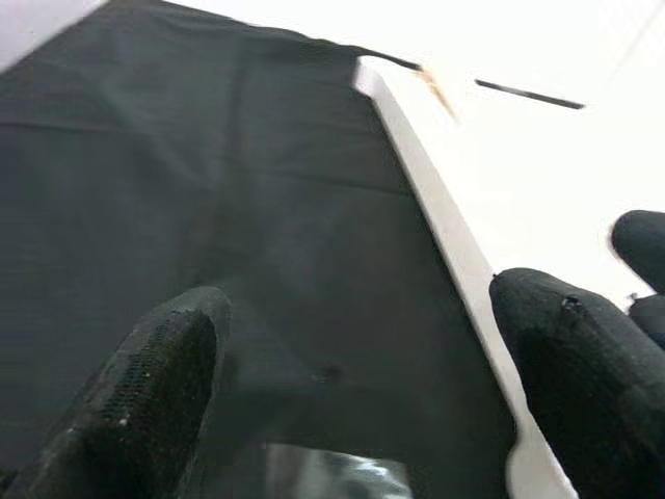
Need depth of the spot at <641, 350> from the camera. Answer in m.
0.062 metres

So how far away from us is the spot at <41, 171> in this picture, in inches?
9.8 inches

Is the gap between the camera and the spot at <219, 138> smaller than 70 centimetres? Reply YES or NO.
YES

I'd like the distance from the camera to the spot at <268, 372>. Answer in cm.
18.8 centimetres

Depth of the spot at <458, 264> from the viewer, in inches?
10.3 inches

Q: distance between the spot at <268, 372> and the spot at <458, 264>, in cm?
13.7 centimetres

